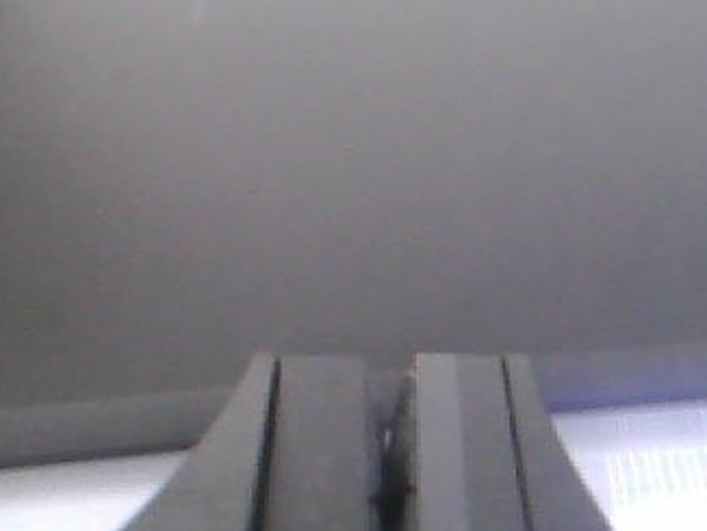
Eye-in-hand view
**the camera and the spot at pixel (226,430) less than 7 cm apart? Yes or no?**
No

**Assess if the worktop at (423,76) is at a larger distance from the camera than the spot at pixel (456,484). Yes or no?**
Yes

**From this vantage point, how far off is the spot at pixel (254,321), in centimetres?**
About 32 cm

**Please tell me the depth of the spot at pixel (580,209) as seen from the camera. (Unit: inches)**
About 14 in

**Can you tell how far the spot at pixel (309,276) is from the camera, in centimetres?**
About 33 cm

